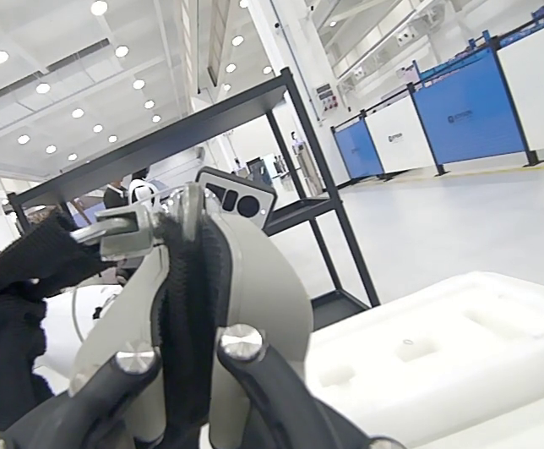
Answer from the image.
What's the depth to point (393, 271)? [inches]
It's about 104.8 in away.
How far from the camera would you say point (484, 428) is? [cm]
Estimated at 36.8 cm.
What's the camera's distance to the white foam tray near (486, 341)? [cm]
About 43.8 cm from the camera.
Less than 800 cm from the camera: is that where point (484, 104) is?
Yep
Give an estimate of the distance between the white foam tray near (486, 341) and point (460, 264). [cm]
~214.4 cm
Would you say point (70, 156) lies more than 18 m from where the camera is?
Nope
